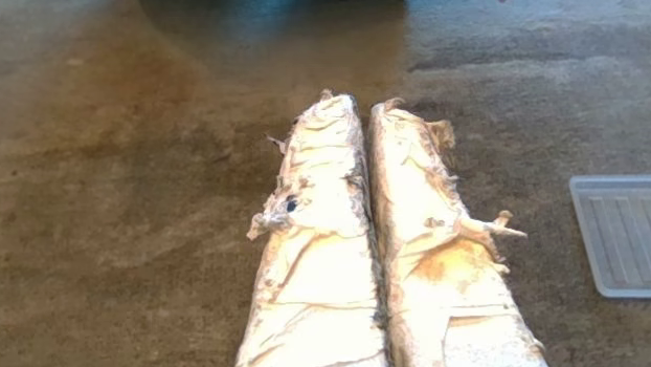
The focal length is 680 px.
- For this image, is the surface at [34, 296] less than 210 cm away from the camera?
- Yes.
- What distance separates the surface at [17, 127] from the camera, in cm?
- About 105.7 cm from the camera.
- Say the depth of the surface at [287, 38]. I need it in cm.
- Approximately 116.6 cm.
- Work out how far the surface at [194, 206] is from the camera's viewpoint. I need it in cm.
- It's roughly 93.7 cm from the lens.
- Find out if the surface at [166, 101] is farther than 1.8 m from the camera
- No.
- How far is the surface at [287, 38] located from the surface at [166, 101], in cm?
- About 24.2 cm, straight-line.
